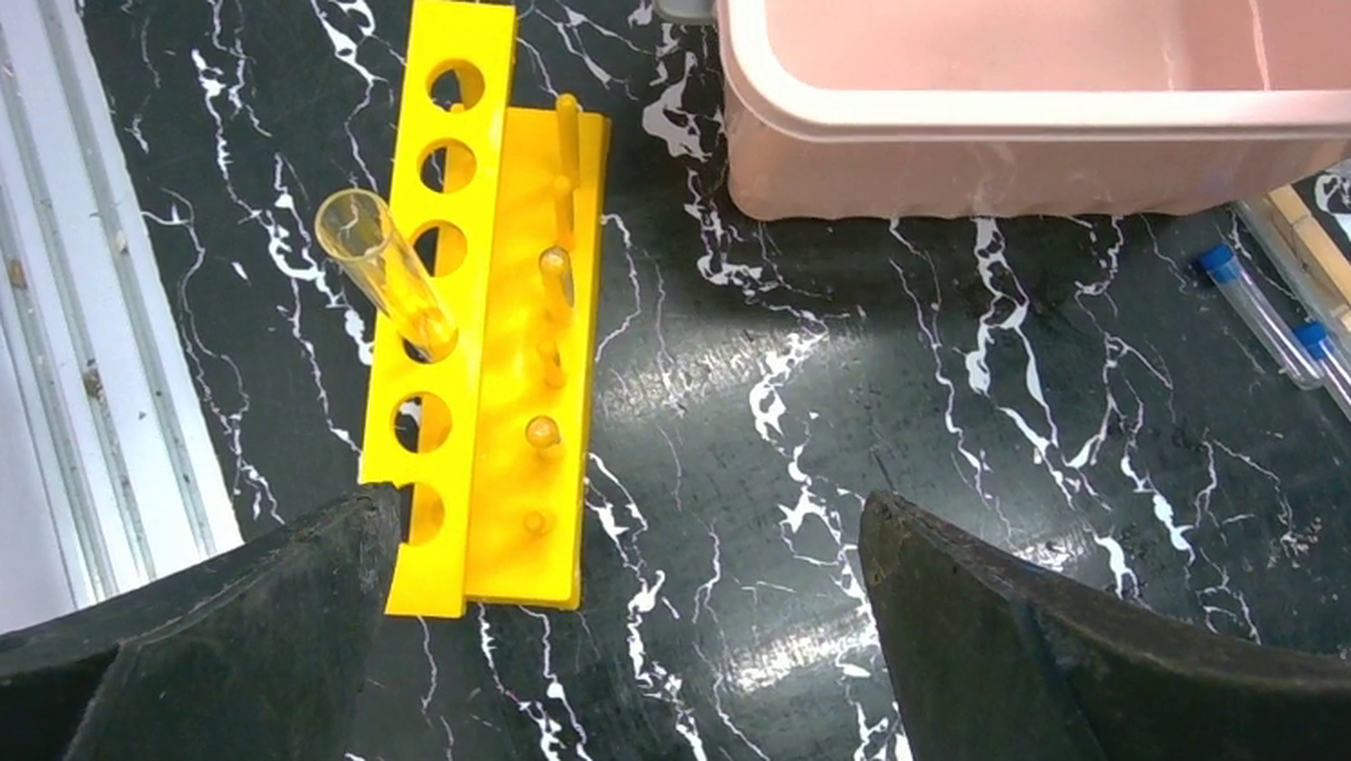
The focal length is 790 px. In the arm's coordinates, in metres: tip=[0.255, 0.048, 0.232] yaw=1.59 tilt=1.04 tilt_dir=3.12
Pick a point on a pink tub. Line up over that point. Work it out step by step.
Pink tub: pixel (1214, 116)
Going straight down, the gripper lands at: (600, 523)
Gap right in the picture ≈ 0.190 m
Gap up in the picture ≈ 0.126 m
Picture right, in the arm's axes = (cos(yaw), sin(yaw)) = (cos(1.59), sin(1.59)) = (-0.019, 1.000)
Picture up, in the arm's axes = (-sin(yaw), cos(yaw)) = (-1.000, -0.019)
Move = gap right × picture right + gap up × picture up = 0.190 × (-0.019, 1.000) + 0.126 × (-1.000, -0.019) = (-0.130, 0.188) m
Goal = tip + move = (0.255, 0.048) + (-0.130, 0.188) = (0.125, 0.236) m
Distance to move = √((-0.130)² + 0.188²) = 0.229 m
Already lined up (within 0.02 m)? 0.229 ≥ 0.02, so no
